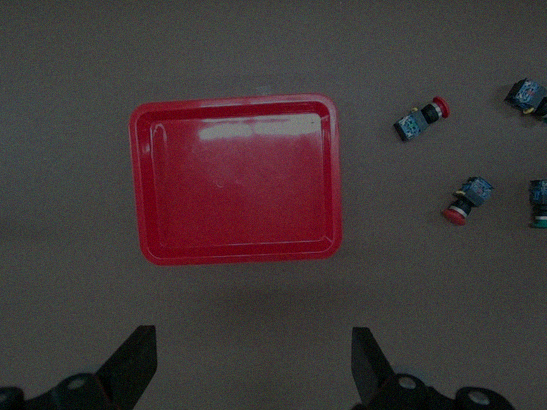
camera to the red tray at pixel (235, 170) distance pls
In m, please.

About 0.552 meters

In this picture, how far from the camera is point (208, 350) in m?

About 0.589 meters

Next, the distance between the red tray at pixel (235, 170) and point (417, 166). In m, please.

About 0.302 meters

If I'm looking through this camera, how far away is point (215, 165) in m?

About 0.552 meters

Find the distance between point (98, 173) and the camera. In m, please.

About 0.559 meters

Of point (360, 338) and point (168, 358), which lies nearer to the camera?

Point (360, 338)

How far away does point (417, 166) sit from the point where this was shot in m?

About 0.547 meters

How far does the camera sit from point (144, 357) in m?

About 0.137 meters

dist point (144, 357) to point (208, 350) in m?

About 0.496 meters

